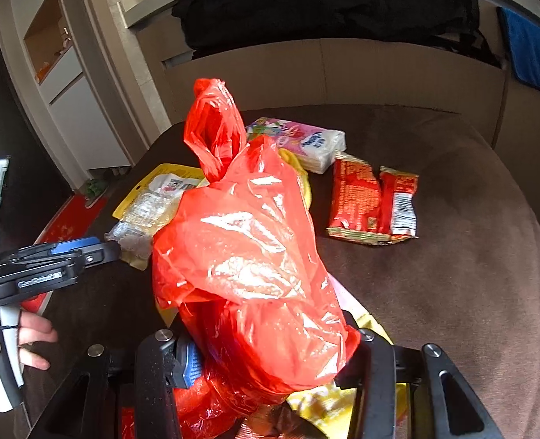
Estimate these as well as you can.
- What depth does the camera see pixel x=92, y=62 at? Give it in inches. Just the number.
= 16.8
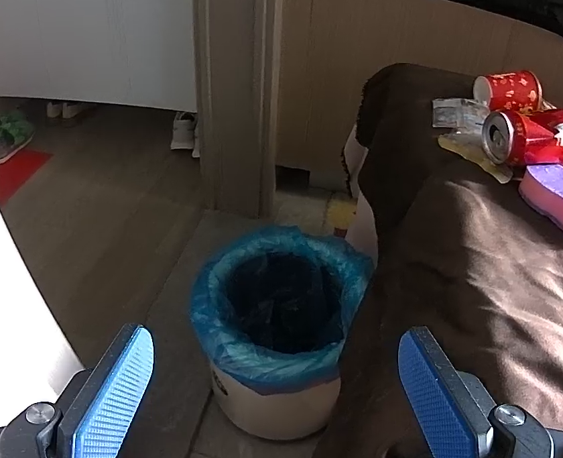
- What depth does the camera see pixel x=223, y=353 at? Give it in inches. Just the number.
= 18.5
